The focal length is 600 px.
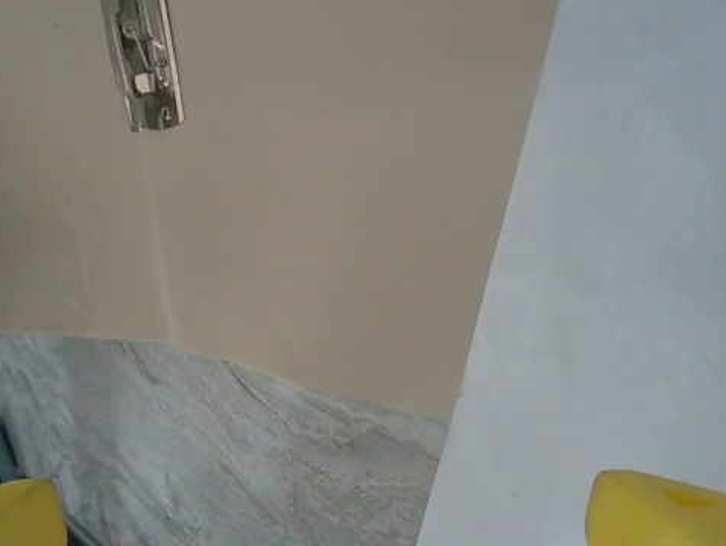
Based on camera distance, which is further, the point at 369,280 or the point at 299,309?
the point at 299,309

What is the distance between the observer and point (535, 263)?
155mm

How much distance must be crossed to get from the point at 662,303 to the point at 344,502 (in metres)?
0.15

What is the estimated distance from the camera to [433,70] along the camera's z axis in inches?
6.38

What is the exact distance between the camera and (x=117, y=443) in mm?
382

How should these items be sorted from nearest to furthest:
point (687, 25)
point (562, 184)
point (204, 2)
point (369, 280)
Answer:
1. point (687, 25)
2. point (562, 184)
3. point (369, 280)
4. point (204, 2)

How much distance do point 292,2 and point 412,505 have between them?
173 millimetres

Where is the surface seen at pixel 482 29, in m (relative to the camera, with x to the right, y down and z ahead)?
(0.029, -0.061, 0.150)

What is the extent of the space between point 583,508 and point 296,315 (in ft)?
0.38

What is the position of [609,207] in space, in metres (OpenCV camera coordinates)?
(0.056, -0.015, 0.139)

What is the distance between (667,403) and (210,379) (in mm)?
201

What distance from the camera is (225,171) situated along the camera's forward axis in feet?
0.77

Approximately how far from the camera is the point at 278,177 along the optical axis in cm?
21.4

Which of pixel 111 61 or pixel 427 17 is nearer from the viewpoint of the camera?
pixel 427 17

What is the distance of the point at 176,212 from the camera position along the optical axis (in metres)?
0.27

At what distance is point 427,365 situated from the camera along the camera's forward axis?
18.6 centimetres

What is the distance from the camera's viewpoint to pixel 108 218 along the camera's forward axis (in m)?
0.32

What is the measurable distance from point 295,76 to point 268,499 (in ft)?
0.61

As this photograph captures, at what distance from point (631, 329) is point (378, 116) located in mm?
90

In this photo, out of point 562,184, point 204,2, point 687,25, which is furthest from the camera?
point 204,2

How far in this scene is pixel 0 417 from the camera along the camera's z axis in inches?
23.63

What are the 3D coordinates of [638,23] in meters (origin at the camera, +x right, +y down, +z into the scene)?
(0.057, -0.052, 0.127)
